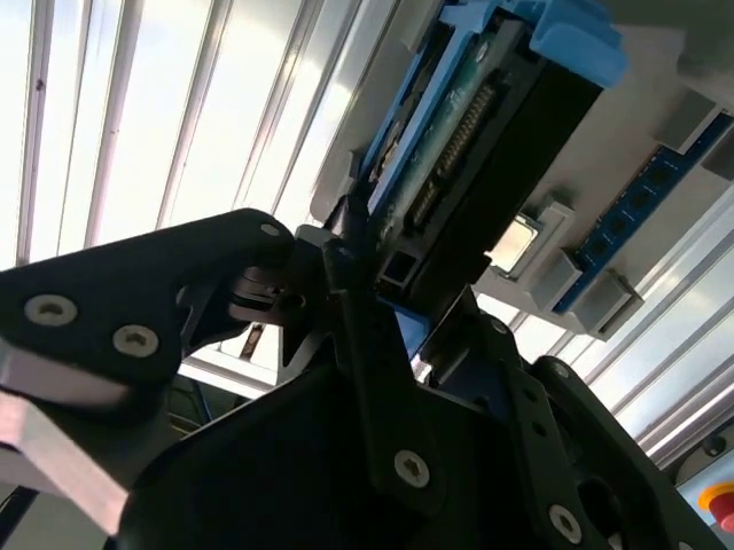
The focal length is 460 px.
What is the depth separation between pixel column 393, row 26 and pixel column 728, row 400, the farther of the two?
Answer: 5.0 in
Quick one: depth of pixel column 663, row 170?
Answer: 9.2 in
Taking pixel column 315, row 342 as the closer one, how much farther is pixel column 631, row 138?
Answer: 5.5 in
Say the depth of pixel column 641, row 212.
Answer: 9.4 in
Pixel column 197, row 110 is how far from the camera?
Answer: 9.8 in
